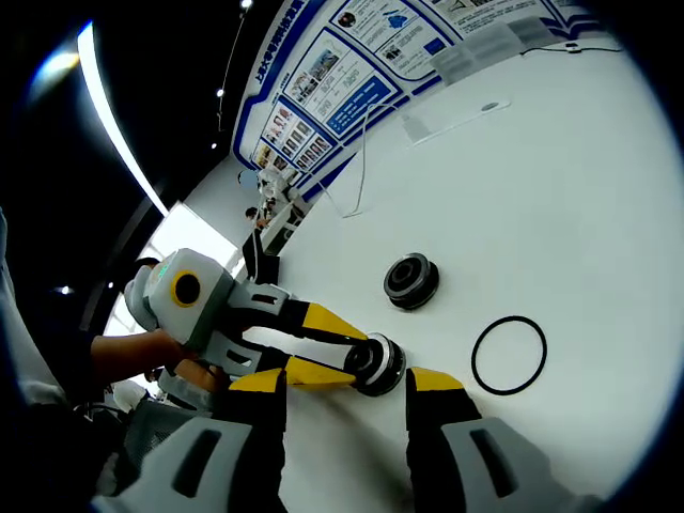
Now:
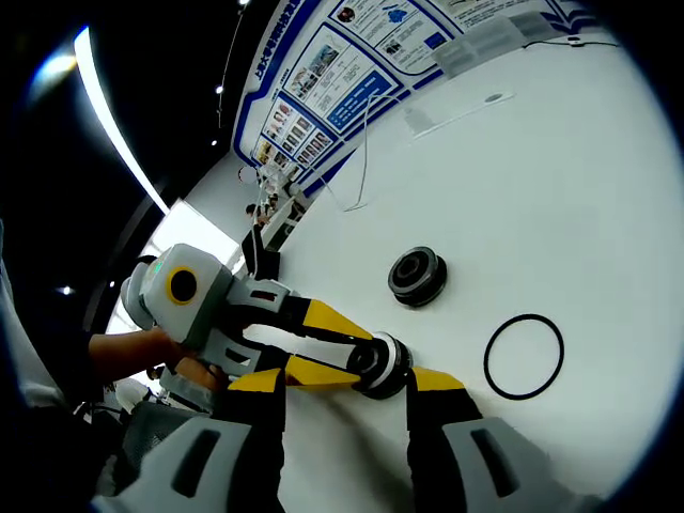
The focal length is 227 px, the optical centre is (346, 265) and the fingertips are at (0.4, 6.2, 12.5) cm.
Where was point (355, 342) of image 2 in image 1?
[351, 342]
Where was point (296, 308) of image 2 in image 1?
[295, 310]
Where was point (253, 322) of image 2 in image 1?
[254, 324]
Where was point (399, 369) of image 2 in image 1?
[392, 368]
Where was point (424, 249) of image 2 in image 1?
[418, 255]
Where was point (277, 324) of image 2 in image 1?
[277, 326]
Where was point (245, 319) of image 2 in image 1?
[245, 321]
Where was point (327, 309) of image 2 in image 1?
[325, 311]
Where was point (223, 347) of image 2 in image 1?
[225, 349]
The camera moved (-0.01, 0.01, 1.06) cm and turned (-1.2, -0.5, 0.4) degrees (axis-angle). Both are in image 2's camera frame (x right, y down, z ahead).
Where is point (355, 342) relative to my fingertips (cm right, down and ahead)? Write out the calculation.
In image 1: (351, 342)
Lens distortion: small
With the camera's turn undone = (351, 342) rotated by (1.2, 0.5, -0.4) degrees = (353, 337)
Disparity in y = 337 - 342 = -5 px, too small to triangulate
Estimated depth: about 13.8 cm
Right of the camera: about 0.6 cm
Down from the camera: about 4.9 cm
Offset = (right, down, depth) - fingertips = (0.6, 4.9, 13.8) - (0.4, 6.2, 12.5) = (0.2, -1.3, 1.3) cm
Is that point where the fingertips would close? maybe
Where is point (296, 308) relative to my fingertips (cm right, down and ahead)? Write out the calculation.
In image 1: (295, 310)
Lens distortion: small
With the camera's turn undone = (295, 310) rotated by (1.2, 0.5, -0.4) degrees = (298, 305)
Disparity in y = 305 - 308 = -3 px, too small to triangulate
Estimated depth: about 15.0 cm
Right of the camera = (x - centre x) * depth / focal length = (296 - 346) * 15.0 / 227 = -3.3 cm
Down from the camera = (y - centre y) * depth / focal length = (308 - 265) * 15.0 / 227 = 2.8 cm
Offset = (right, down, depth) - fingertips = (-3.3, 2.8, 15.0) - (0.4, 6.2, 12.5) = (-3.7, -3.4, 2.5) cm
Is that point where the fingertips would close? no
